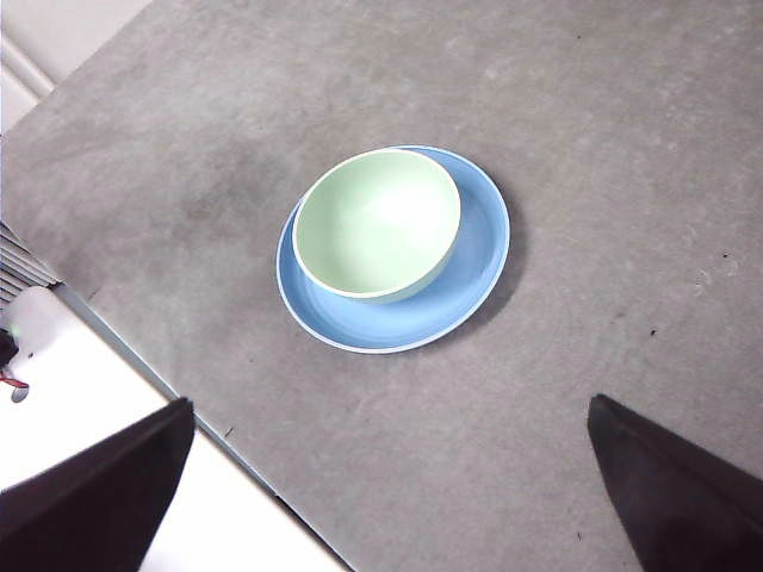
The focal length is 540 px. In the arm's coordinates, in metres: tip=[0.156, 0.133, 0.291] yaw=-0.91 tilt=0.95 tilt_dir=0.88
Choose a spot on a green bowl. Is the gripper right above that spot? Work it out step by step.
Green bowl: at (376, 225)
Where the gripper would land: (511, 542)
Error right in the picture ≈ -0.087 m
Error up in the picture ≈ 0.253 m
Picture right, in the arm's axes = (cos(yaw), sin(yaw)) = (cos(-0.91), sin(-0.91)) = (0.614, -0.790)
Picture up, in the arm's axes = (-sin(yaw), cos(yaw)) = (0.790, 0.614)
Move = error right · picture right + error up · picture up = -0.087 · (0.614, -0.790) + 0.253 · (0.790, 0.614) = (0.146, 0.224) m
New position = tip + move = (0.156, 0.133) + (0.146, 0.224) = (0.302, 0.357) m
Distance to move = √(0.146² + 0.224²) = 0.267 m
Lined up (within 0.02 m)? 0.267 ≥ 0.02, so no
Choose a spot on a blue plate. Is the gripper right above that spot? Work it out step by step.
Blue plate: at (477, 268)
Where the gripper would land: (511, 542)
Error right in the picture ≈ -0.003 m
Error up in the picture ≈ 0.198 m
Picture right, in the arm's axes = (cos(yaw), sin(yaw)) = (cos(-0.91), sin(-0.91)) = (0.614, -0.790)
Picture up, in the arm's axes = (-sin(yaw), cos(yaw)) = (0.790, 0.614)
Move = error right · picture right + error up · picture up = -0.003 · (0.614, -0.790) + 0.198 · (0.790, 0.614) = (0.155, 0.124) m
New position = tip + move = (0.156, 0.133) + (0.155, 0.124) = (0.311, 0.257) m
Distance to move = √(0.155² + 0.124²) = 0.198 m
Lined up (within 0.02 m)? 0.198 ≥ 0.02, so no
